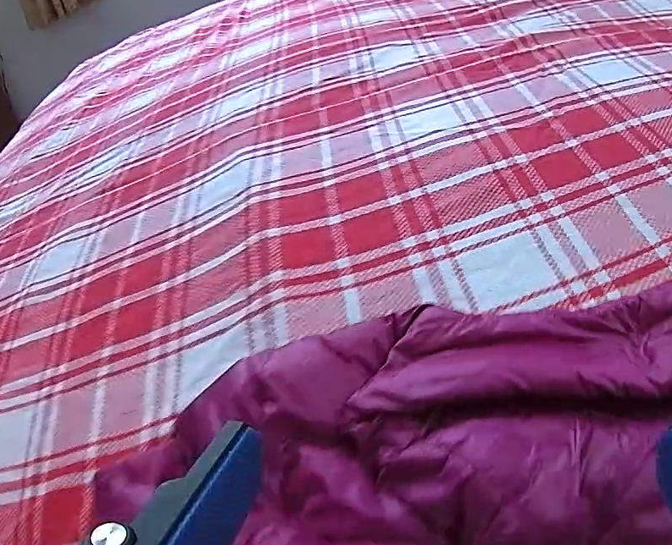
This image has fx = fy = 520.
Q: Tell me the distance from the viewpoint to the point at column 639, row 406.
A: About 16.2cm.
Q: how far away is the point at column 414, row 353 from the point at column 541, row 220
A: About 13.0cm.
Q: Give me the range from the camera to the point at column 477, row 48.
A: About 47.3cm.
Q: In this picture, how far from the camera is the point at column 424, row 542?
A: About 15.0cm.
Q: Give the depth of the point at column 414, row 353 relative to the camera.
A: About 20.3cm.
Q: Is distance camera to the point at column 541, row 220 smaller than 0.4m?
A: Yes.
